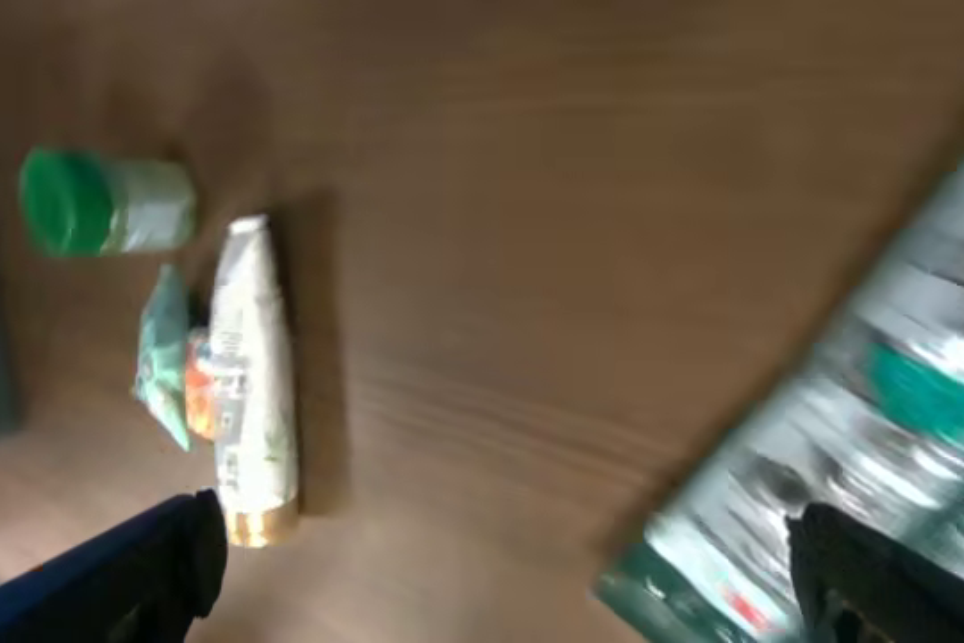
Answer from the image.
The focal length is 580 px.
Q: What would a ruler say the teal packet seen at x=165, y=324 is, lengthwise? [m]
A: The true length of the teal packet seen at x=165, y=324, not its pixel size, is 0.111 m.
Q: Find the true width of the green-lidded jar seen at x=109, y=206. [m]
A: Edge to edge, the green-lidded jar seen at x=109, y=206 spans 0.062 m.
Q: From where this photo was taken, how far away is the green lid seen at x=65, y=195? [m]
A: The picture puts the green lid seen at x=65, y=195 at a depth of 0.352 m.
